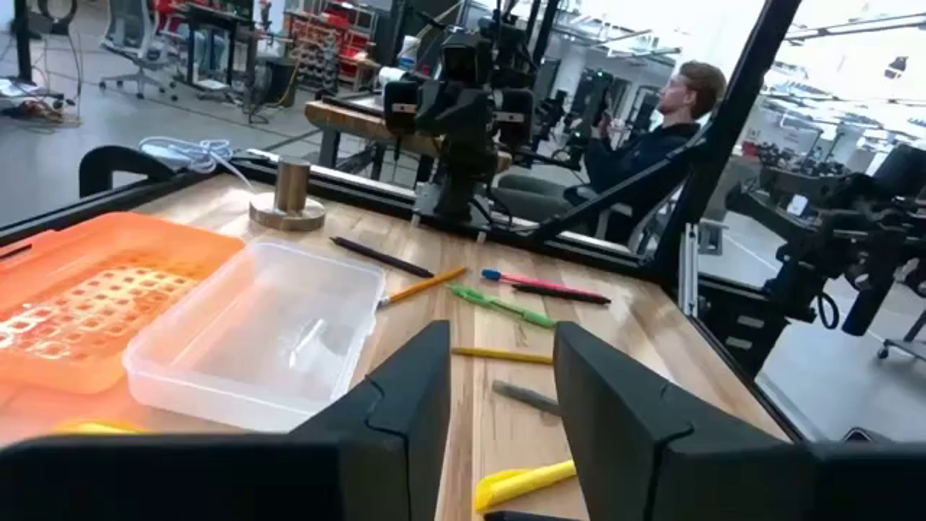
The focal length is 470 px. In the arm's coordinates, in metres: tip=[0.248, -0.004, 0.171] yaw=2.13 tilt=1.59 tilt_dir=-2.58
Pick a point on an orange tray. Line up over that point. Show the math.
Orange tray: at (94, 275)
Going straight down, the gripper lands: below the picture
Gap right in the picture: about -0.302 m
Gap up in the picture: about 0.276 m
Picture right, in the arm's axes = (cos(yaw), sin(yaw)) = (cos(2.13), sin(2.13)) = (-0.531, 0.848)
Picture up, in the arm's axes = (-sin(yaw), cos(yaw)) = (-0.848, -0.531)
Move = gap right * picture right + gap up * picture up = -0.302 * (-0.531, 0.848) + 0.276 * (-0.848, -0.531) = (-0.074, -0.403) m
Target = tip + move = (0.248, -0.004) + (-0.074, -0.403) = (0.174, -0.407) m
Distance to move = sqrt((-0.074)^2 + (-0.403)^2) = 0.410 m
Lined up already (within 0.02 m)? 0.410 >= 0.02, so no
